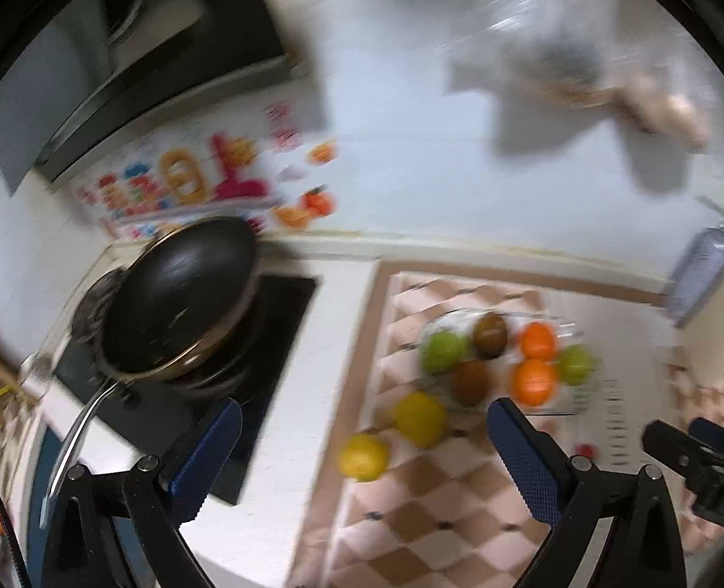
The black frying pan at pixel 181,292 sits 46 centimetres from the camera.
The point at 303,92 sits 35 centimetres from the camera.
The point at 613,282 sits 44 centimetres from the camera.
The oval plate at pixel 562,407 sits 31 centimetres from the camera.
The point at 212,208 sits 55 centimetres from the camera.
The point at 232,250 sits 45 centimetres from the camera.
